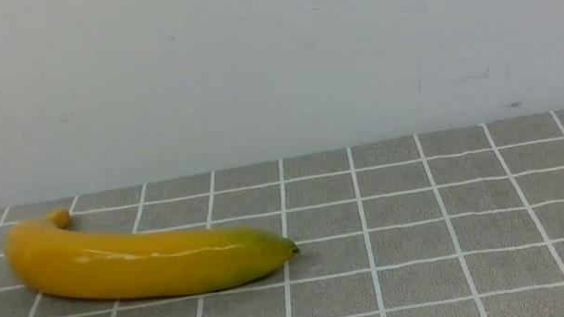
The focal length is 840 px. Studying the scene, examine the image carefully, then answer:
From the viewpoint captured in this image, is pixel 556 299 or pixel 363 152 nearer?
pixel 556 299

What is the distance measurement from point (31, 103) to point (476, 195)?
298 mm

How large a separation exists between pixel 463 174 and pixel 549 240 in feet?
0.306

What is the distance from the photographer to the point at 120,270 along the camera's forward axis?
454mm

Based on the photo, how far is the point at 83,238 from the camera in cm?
47.5

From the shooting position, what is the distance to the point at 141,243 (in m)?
0.462

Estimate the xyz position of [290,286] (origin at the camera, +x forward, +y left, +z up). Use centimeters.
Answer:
(45.0, -0.4, -6.9)

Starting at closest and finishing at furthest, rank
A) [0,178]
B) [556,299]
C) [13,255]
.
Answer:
1. [556,299]
2. [13,255]
3. [0,178]

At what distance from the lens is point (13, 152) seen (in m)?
0.589

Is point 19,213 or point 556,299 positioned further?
point 19,213

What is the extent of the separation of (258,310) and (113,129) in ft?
0.675

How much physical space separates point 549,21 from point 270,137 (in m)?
0.200

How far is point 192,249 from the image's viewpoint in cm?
45.2

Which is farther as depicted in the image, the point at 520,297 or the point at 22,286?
the point at 22,286

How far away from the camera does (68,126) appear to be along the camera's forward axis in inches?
22.86

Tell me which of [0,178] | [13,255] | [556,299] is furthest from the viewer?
[0,178]

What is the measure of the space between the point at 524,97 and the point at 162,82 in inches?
9.73

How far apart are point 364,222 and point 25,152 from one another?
0.248 m

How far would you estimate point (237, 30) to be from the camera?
0.550 meters

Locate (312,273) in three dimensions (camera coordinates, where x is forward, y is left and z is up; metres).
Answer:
(0.457, -0.017, -0.063)

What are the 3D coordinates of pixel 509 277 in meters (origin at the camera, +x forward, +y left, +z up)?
(0.420, -0.116, -0.061)

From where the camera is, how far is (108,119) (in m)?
0.579

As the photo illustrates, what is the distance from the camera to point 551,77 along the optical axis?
1.876ft
